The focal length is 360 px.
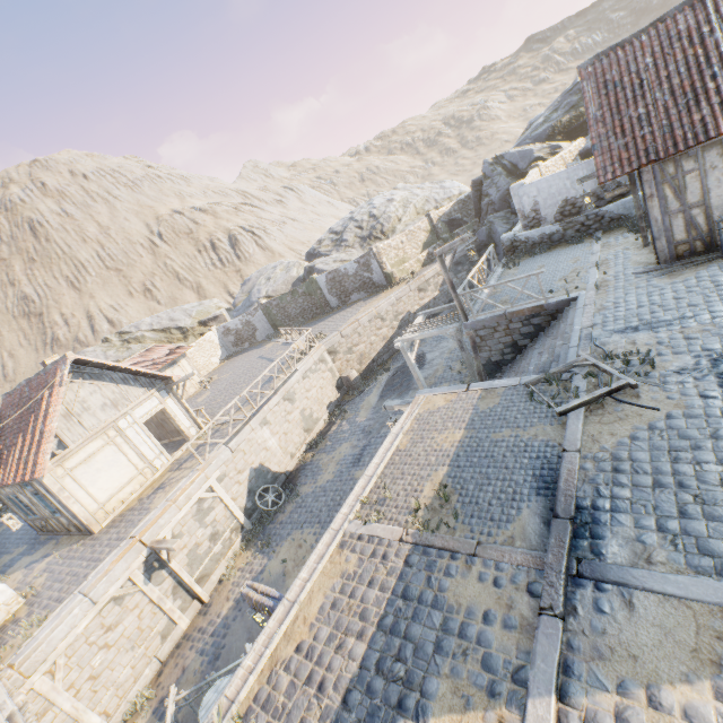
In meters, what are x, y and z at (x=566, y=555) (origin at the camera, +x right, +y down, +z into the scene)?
(2.81, 2.66, 4.96)

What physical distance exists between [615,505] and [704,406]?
2.51m

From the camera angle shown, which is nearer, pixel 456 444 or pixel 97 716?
pixel 456 444

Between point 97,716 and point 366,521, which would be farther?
point 97,716

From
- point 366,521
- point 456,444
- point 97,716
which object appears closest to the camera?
point 366,521

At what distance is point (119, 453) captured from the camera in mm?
14750

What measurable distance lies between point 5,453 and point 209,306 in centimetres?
2632

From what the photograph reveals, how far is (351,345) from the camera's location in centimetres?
2291

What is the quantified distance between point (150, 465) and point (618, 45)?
22109 millimetres

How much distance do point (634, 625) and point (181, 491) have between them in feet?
42.8

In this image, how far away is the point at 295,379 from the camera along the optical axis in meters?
19.1

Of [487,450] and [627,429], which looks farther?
[487,450]

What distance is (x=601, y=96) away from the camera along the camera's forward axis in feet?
34.7

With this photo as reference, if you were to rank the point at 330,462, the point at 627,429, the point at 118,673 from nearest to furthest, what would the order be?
the point at 627,429, the point at 118,673, the point at 330,462

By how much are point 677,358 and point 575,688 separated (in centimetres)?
632

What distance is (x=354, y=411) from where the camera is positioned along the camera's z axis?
775 inches

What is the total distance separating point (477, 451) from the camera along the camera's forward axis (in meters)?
7.68

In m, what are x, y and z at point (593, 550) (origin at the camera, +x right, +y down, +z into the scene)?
(3.15, 2.57, 4.91)

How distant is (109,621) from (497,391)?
41.5 ft

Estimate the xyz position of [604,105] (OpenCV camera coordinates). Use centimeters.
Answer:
(705, -741, 1047)

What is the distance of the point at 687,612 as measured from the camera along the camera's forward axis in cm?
393

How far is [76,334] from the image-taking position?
51.3 metres

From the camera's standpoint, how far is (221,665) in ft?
32.8
